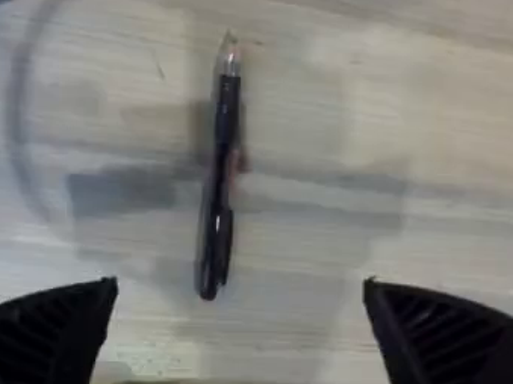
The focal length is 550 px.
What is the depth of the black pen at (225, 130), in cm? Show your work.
True size ~ 14.4 cm
Opposite edges: (209, 300), (234, 36)
Size in pixels = sqrt((234 - 209)**2 + (300 - 36)**2) = 265 px
Distance from the camera = focal length * true size / size in pixels = 550 * 14.4 / 265 = 29.9 cm
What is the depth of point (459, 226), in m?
0.345
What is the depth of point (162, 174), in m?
0.298
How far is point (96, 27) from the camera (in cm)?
26.3
